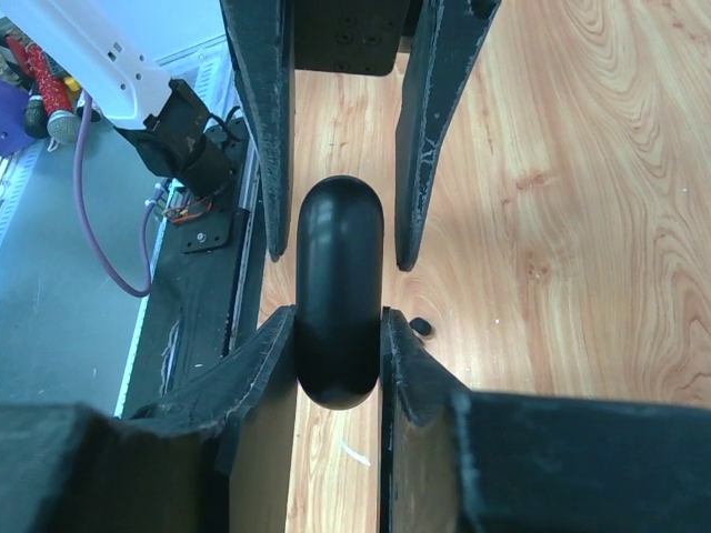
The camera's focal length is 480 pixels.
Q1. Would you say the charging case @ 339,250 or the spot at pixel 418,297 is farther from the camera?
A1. spot at pixel 418,297

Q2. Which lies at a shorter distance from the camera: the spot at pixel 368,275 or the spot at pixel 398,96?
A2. spot at pixel 368,275

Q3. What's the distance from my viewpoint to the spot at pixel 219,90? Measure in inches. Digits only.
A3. 27.6

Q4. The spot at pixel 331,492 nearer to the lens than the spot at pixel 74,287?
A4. Yes.

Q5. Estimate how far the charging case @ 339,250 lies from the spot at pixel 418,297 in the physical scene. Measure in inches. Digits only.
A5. 12.5

